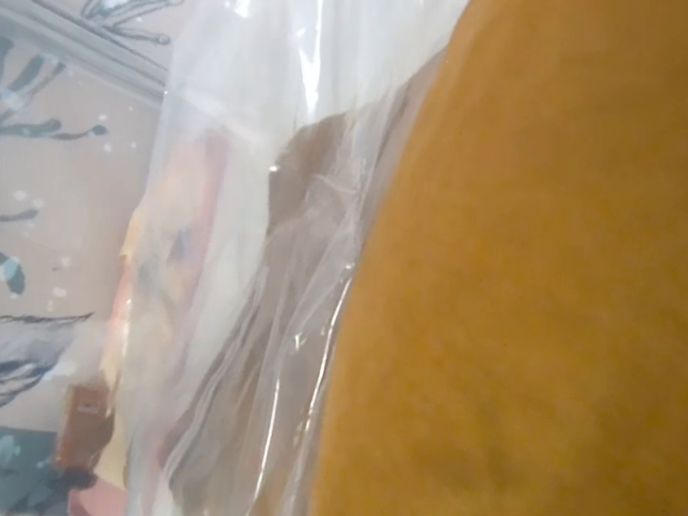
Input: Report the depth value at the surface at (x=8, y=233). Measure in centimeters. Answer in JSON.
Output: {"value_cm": 66.6}
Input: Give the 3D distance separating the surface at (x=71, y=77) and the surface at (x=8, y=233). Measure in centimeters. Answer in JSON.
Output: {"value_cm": 21.9}
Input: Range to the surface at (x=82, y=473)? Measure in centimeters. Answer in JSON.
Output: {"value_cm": 58.1}
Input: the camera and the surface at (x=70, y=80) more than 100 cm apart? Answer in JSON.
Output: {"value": false}
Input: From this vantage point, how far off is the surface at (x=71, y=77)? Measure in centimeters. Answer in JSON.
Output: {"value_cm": 75.3}
